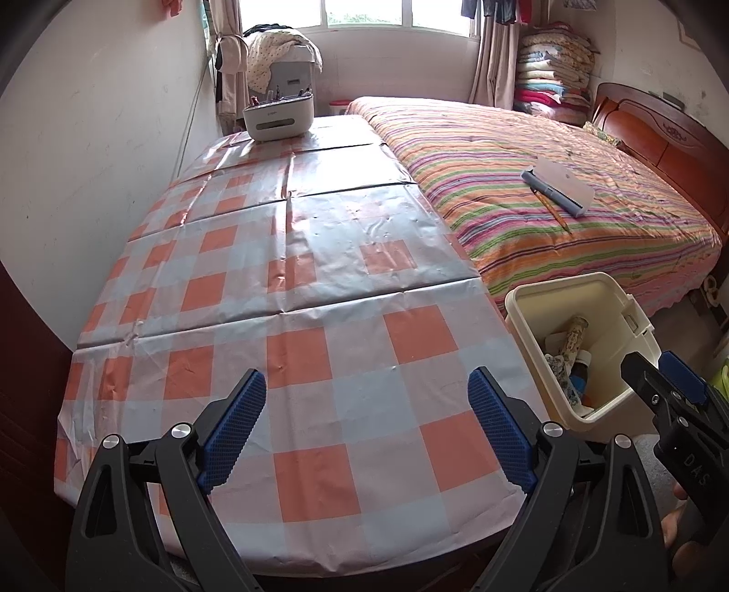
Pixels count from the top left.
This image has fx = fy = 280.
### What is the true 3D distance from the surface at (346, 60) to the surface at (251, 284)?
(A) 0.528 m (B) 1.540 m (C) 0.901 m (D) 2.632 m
(D)

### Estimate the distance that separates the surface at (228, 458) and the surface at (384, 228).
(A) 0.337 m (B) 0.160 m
(A)

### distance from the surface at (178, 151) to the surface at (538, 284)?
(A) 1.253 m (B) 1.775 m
(A)

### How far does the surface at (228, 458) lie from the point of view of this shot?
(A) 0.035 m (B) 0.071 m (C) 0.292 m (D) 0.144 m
(B)

